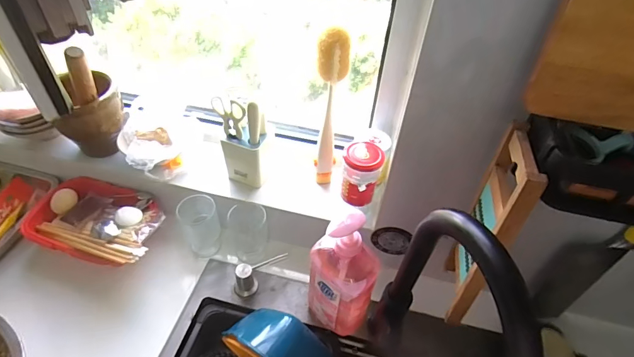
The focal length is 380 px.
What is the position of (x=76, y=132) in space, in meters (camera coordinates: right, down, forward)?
(-0.443, -0.084, 0.704)

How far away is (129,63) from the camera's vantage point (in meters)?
0.753

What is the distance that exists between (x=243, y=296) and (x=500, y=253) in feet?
1.628

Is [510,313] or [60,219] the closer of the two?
[510,313]

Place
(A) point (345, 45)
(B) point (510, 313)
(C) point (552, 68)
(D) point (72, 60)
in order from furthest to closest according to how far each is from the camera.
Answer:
1. (D) point (72, 60)
2. (A) point (345, 45)
3. (C) point (552, 68)
4. (B) point (510, 313)

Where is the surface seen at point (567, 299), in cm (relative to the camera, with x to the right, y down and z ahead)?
(43.0, 20.7, 65.6)

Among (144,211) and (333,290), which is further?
(144,211)

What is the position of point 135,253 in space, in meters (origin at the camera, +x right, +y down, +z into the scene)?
(-0.296, 0.123, 0.622)

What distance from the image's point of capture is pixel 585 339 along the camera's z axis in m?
0.662

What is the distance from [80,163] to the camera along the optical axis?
76.1 cm

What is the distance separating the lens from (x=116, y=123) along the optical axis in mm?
723

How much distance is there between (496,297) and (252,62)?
67.1 centimetres

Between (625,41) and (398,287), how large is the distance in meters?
0.378

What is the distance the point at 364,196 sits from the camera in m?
0.627

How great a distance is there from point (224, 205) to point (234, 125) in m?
0.151

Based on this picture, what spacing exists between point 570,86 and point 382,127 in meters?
0.351

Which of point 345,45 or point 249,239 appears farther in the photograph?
point 249,239

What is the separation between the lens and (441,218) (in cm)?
37.7

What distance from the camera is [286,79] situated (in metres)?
0.824

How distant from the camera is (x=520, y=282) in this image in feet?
1.020

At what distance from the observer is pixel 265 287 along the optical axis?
2.332ft

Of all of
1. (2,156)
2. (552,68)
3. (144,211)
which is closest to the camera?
(552,68)

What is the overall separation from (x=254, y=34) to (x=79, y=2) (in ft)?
2.269
